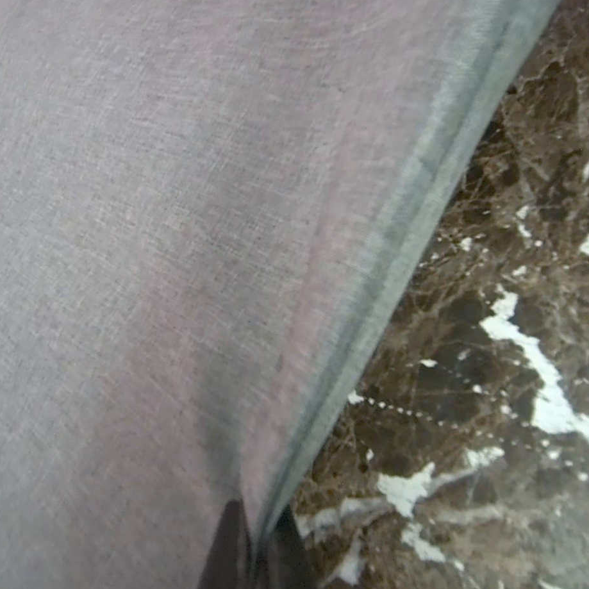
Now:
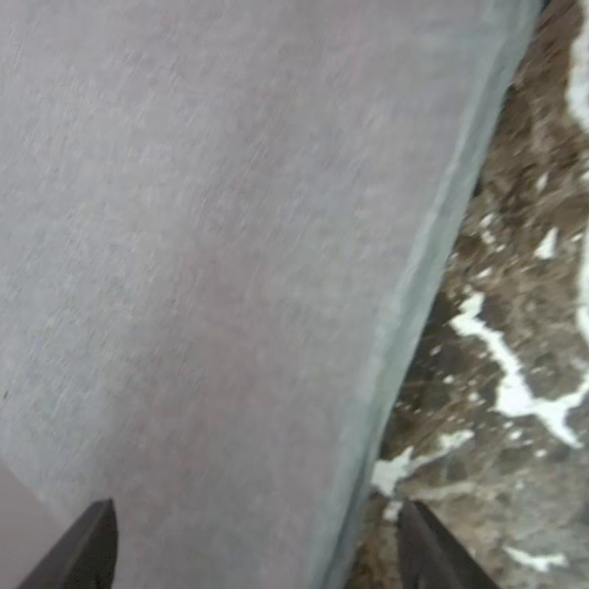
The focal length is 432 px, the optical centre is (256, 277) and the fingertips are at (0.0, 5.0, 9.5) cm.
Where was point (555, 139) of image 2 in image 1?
out of view
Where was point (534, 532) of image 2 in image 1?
[575, 567]
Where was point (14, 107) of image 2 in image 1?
out of view
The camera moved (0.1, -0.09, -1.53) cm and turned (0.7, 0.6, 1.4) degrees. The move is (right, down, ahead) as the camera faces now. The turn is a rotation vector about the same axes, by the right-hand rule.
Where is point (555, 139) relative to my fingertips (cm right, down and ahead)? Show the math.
Match in image 1: out of view, so can't triangulate
Depth by eye ≈ 15.7 cm
Right of the camera ≈ 11.0 cm
Down from the camera ≈ -4.7 cm
From the fingertips = (right, down, depth) - fingertips = (11.0, -4.7, 15.7) - (0.0, 5.0, 9.5) = (11.0, -9.7, 6.2) cm
Is that point where the fingertips would close? no
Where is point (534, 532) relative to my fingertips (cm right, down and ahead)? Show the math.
Match in image 1: (575, 567)
Lens distortion: small
Corrected for the turn = (575, 567) rotated by (-0.7, -0.6, -1.4) degrees = (578, 565)
Shift in x = 578 - 534 = 44 px
Pixels from centre = 578 - 256 = 322 px
Depth = (focal length * move right - pixels from centre * move ahead) / shift = (432 * 0.1 - 322 * (-1.53)) / 44 = (43.2 - (-492.66)) / 44 = 535.86 / 44 = 12.2 cm
Right of the camera ≈ 7.9 cm
Down from the camera ≈ 6.8 cm
From the fingertips = (right, down, depth) - fingertips = (7.9, 6.8, 12.2) - (0.0, 5.0, 9.5) = (7.9, 1.8, 2.7) cm
Is that point where the fingertips would close? no
